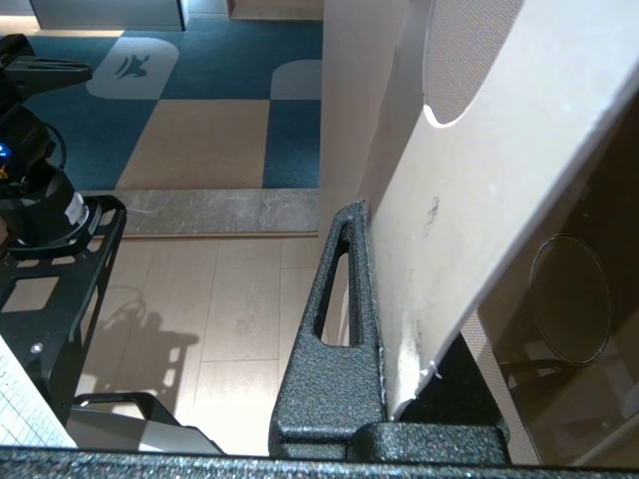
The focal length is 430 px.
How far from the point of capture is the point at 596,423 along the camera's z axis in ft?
0.34

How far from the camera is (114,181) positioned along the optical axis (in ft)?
5.58

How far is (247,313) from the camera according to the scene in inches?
48.35

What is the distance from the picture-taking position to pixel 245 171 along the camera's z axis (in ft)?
5.67

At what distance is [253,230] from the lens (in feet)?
4.77

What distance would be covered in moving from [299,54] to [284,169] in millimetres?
1186

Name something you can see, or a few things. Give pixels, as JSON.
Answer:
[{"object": "sign", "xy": [484, 200]}]

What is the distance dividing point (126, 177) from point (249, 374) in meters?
1.04

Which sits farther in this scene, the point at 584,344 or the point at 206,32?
the point at 206,32

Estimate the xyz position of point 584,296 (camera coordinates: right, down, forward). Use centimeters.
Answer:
(6.6, 1.4, 10.6)

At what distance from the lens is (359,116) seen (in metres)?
0.52

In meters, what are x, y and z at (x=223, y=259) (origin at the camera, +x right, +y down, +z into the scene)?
(-0.307, 0.064, 1.375)

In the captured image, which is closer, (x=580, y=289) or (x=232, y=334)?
(x=580, y=289)

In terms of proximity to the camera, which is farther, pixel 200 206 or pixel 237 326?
pixel 200 206

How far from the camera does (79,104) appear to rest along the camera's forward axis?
2.19 meters

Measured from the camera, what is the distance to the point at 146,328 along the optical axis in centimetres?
120.1

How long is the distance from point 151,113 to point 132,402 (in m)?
1.64

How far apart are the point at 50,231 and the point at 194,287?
30.85 inches
